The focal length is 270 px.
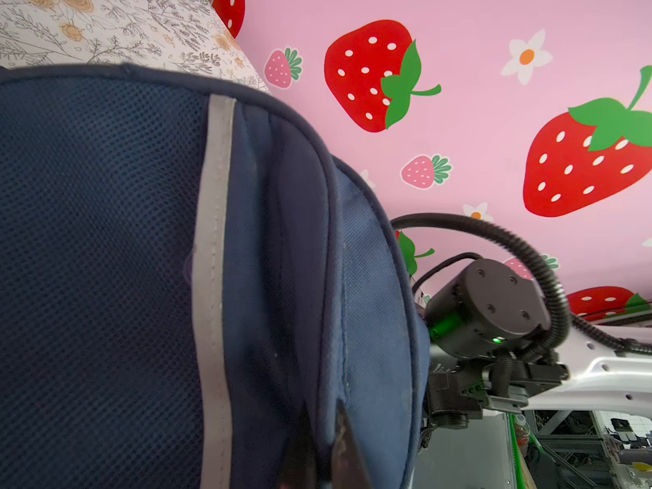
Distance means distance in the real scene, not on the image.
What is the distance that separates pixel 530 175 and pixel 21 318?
2.155 feet

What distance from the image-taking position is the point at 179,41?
1.445 ft

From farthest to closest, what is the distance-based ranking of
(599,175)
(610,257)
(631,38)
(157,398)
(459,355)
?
(610,257) → (599,175) → (631,38) → (459,355) → (157,398)

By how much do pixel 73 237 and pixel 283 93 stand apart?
2.075ft

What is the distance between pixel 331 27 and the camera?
0.53 metres

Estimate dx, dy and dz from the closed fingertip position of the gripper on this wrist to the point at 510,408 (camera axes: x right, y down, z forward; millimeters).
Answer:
(177, 90, 161)

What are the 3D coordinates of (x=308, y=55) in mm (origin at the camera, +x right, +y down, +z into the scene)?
(-36, -358, 574)

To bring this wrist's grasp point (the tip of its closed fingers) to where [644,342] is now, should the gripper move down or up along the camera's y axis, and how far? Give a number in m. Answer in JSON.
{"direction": "down", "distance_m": 0.031}

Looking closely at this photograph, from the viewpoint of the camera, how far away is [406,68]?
516 millimetres

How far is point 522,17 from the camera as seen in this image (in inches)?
16.84

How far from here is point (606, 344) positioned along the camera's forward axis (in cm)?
25.2

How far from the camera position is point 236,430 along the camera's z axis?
0.09m

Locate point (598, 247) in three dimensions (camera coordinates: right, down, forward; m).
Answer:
(0.525, 0.007, 0.529)

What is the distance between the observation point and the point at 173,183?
0.09 meters

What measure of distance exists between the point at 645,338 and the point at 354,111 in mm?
534

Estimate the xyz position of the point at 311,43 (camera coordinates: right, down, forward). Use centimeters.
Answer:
(-3.0, -37.3, 56.2)

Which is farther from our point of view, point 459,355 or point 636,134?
point 636,134

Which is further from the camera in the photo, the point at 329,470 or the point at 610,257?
the point at 610,257

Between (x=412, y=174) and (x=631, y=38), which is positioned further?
(x=412, y=174)

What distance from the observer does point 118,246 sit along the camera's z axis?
0.08 metres

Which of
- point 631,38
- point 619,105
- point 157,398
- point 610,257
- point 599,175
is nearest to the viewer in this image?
point 157,398

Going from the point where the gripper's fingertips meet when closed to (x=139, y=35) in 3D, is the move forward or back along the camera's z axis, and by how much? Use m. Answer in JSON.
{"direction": "forward", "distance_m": 0.298}

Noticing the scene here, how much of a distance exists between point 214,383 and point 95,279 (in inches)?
1.86

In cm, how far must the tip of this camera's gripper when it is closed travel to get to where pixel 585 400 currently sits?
37.9

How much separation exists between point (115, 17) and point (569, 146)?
71.0 centimetres

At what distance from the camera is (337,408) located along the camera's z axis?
0.246 feet

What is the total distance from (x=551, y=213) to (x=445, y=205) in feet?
0.62
